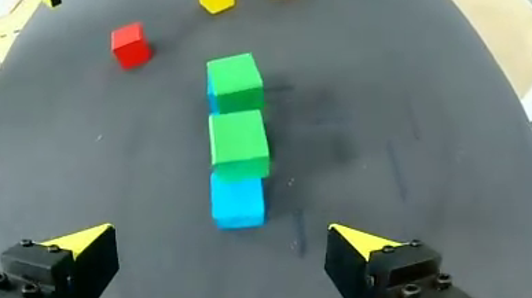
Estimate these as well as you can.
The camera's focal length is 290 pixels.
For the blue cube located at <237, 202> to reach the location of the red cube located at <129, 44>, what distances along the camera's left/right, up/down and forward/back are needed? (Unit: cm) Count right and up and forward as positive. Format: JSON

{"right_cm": -10.1, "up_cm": 12.4, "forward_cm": 9.3}

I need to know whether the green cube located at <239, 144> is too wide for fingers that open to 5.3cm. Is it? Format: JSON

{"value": false}

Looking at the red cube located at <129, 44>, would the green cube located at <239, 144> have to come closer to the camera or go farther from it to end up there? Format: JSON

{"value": "farther"}

